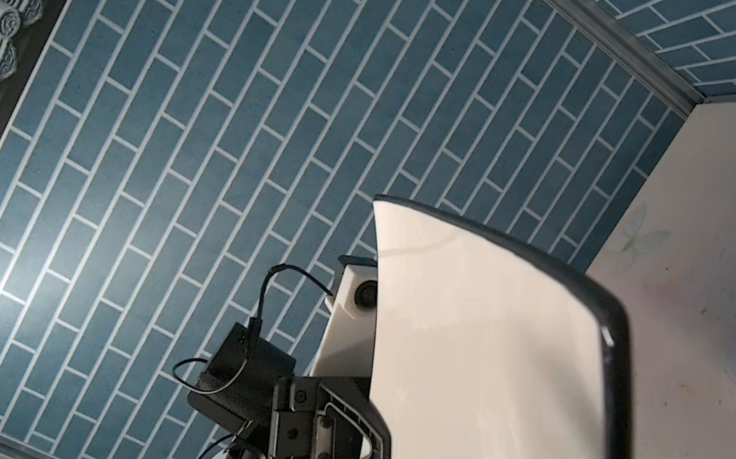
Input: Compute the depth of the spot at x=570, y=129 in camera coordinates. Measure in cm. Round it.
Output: Somewhere near 73 cm.
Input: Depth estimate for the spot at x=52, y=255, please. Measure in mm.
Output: It's about 772 mm away.
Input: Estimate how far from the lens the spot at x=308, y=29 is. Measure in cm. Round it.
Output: About 71 cm from the camera.
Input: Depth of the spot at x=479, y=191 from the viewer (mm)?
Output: About 751 mm from the camera.
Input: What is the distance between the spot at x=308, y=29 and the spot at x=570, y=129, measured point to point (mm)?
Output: Around 432 mm.
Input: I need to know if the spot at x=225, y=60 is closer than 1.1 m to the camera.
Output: yes
